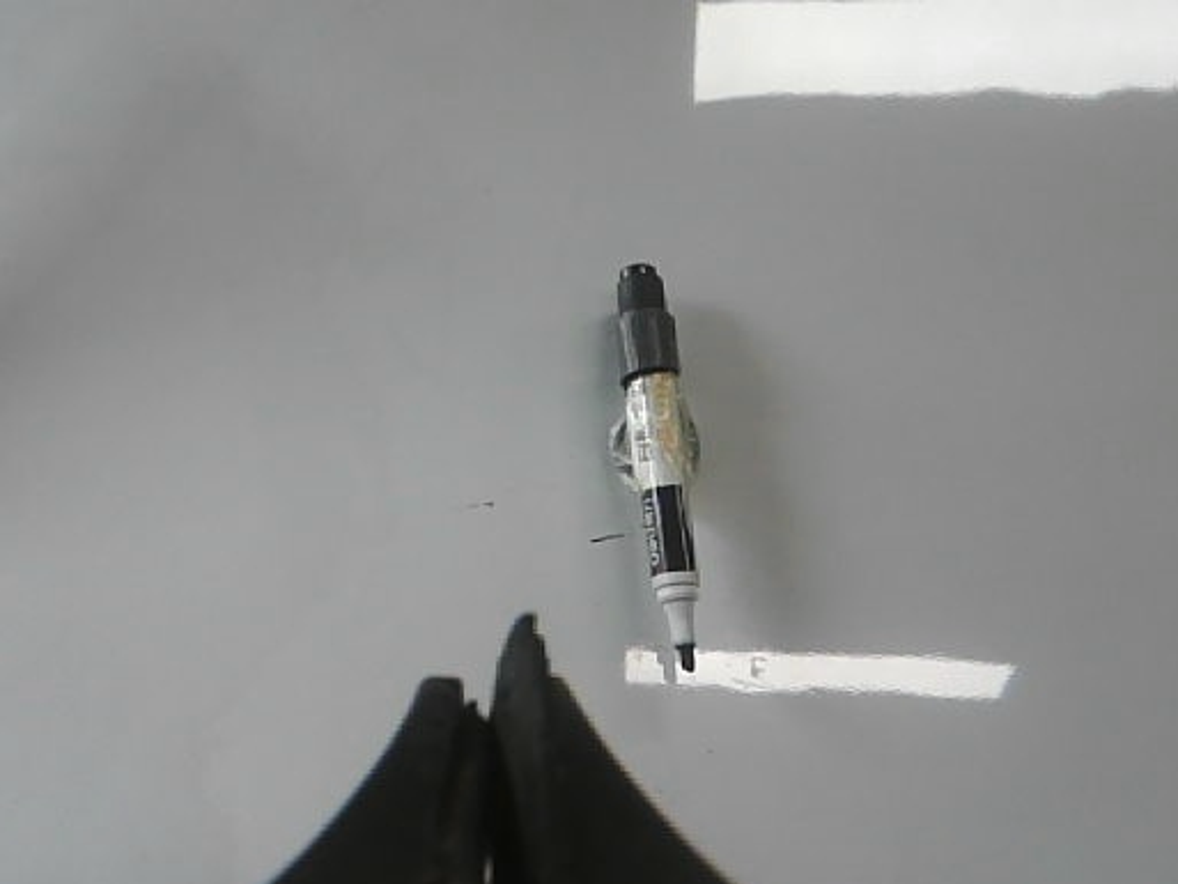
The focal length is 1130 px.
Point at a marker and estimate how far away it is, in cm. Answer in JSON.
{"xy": [657, 419], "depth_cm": 36.8}
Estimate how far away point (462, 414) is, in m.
0.396
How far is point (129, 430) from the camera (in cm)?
39.5
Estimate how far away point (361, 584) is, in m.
0.383
